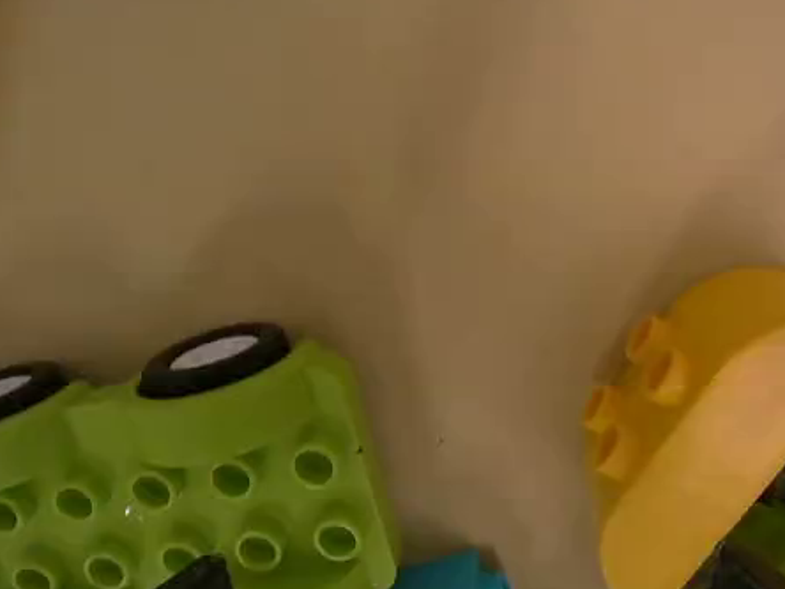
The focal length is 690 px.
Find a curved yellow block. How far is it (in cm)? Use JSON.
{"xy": [736, 374], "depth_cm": 11.0}
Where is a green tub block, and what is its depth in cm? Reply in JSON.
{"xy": [55, 513], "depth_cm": 13.0}
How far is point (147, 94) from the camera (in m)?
0.132
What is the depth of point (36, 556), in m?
0.136
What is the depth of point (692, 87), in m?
0.126
